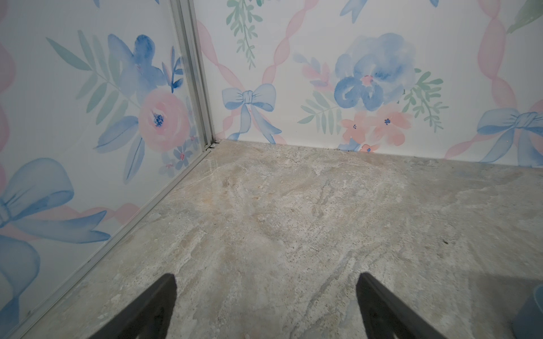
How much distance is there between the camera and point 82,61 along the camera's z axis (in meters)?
0.250

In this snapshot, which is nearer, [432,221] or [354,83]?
[432,221]

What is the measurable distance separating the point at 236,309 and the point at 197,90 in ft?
1.425

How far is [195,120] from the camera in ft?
1.578

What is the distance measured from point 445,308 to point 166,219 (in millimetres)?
347

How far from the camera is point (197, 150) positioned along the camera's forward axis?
1.649ft

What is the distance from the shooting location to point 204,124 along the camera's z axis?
501mm

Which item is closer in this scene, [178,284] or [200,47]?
[178,284]

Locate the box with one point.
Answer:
[531,311]

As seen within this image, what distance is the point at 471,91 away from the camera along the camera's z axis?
0.365 meters

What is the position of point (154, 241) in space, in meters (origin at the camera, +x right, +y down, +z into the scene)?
(-0.154, 0.088, 0.258)

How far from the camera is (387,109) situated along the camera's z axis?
41.1cm

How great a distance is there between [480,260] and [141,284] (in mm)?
390

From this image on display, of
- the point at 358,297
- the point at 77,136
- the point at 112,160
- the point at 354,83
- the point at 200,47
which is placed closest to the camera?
the point at 358,297

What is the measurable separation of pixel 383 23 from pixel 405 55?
0.071 meters

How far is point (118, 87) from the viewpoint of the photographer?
0.977ft

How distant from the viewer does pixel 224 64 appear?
1.462ft

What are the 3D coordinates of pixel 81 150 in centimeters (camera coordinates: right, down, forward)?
(-25.7, -2.8, 26.1)
